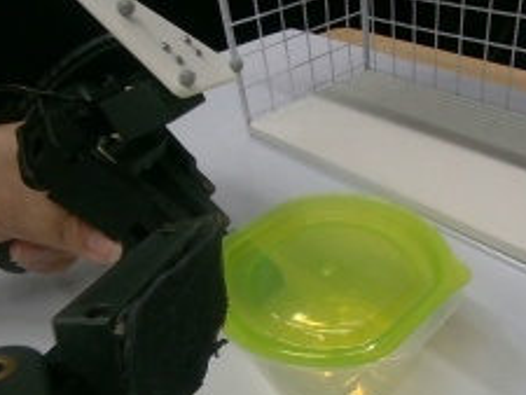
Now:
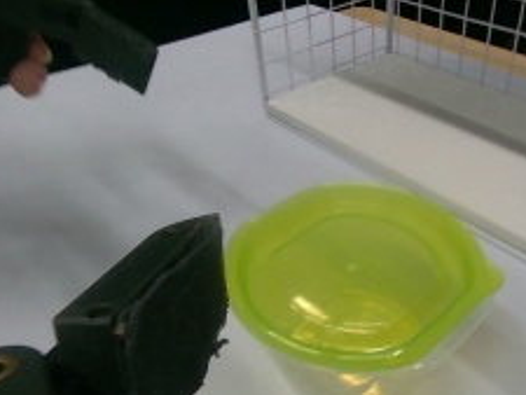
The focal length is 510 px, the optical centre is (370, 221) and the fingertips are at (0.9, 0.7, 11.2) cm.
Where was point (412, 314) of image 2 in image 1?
[385, 311]
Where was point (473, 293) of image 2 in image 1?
[442, 287]
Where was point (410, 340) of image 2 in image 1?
[383, 334]
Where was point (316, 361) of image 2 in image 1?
[297, 361]
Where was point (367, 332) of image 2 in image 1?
[343, 331]
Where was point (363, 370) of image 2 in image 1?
[340, 366]
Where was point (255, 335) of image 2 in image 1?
[237, 342]
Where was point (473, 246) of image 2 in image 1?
[442, 245]
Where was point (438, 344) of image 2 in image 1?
[409, 337]
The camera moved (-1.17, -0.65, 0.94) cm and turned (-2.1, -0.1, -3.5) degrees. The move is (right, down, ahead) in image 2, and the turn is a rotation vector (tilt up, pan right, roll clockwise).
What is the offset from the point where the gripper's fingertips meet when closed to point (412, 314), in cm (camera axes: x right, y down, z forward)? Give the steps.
In image 1: (385, 311)
Lens distortion: small
With the camera's turn undone = (385, 311) rotated by (2.1, 0.1, 3.5) degrees = (381, 293)
Disparity in x = 381 - 412 = -31 px
Pixels from centre = 381 - 370 = 11 px
Depth = (focal length · move right - pixels from centre · move ahead) / disparity = (510 · (-1.17) - 11 · 0.94) / (-31) = (-596.7 - 10.34) / (-31) = -607.04 / (-31) = 19.6 cm
Right of the camera = (x - centre x) · depth / focal length = (412 - 370) · 19.6 / 510 = 1.6 cm
Down from the camera = (y - centre y) · depth / focal length = (314 - 221) · 19.6 / 510 = 3.6 cm
Offset = (right, down, depth) - fingertips = (1.6, 3.6, 19.6) - (0.9, 0.7, 11.2) = (0.7, 2.9, 8.4) cm
Would closing now pinch that exact spot? no
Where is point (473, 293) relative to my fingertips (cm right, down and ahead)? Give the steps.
In image 1: (442, 287)
Lens distortion: small
With the camera's turn undone = (442, 287) rotated by (2.1, 0.1, 3.5) degrees = (439, 272)
Disparity in x = 439 - 473 = -34 px
Pixels from centre = 439 - 370 = 69 px
Depth = (focal length · move right - pixels from centre · move ahead) / disparity = (510 · (-1.17) - 69 · 0.94) / (-34) = (-596.7 - 64.86) / (-34) = -661.56 / (-34) = 19.5 cm
Right of the camera = (x - centre x) · depth / focal length = (473 - 370) · 19.5 / 510 = 3.9 cm
Down from the camera = (y - centre y) · depth / focal length = (293 - 221) · 19.5 / 510 = 2.8 cm
Offset = (right, down, depth) - fingertips = (3.9, 2.8, 19.5) - (0.9, 0.7, 11.2) = (3.0, 2.1, 8.3) cm
Would closing now pinch that exact spot? no
